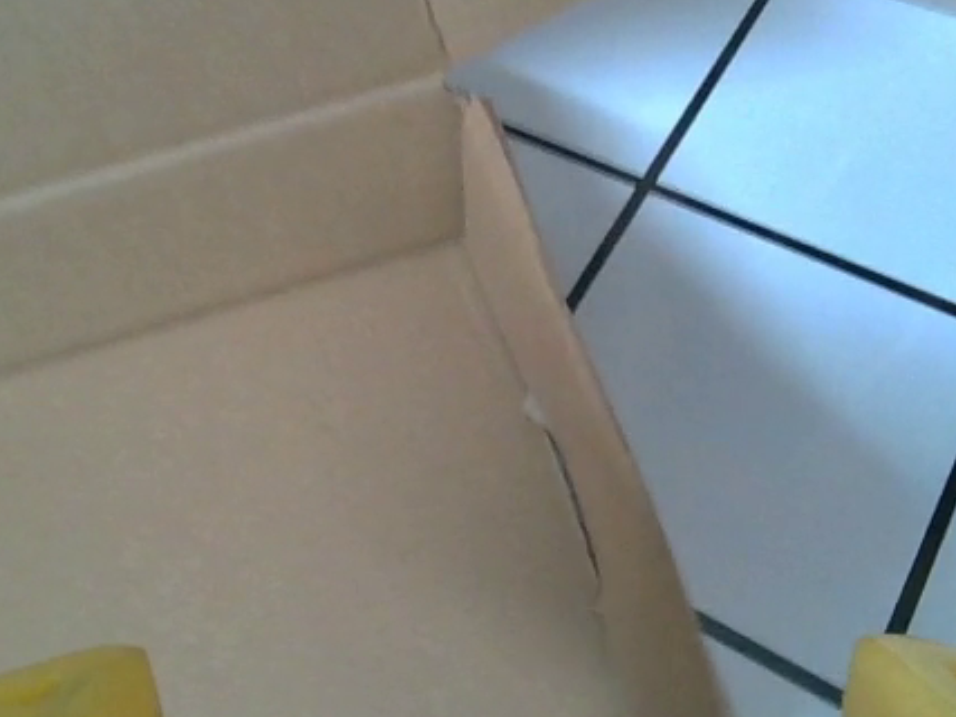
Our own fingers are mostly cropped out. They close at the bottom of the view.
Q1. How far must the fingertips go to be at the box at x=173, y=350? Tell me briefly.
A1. Distance from the fingertips to the box: 17.3 cm.

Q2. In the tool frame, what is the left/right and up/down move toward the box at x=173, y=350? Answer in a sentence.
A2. Move the gripper 8.5 cm to the left and 3.2 cm down.

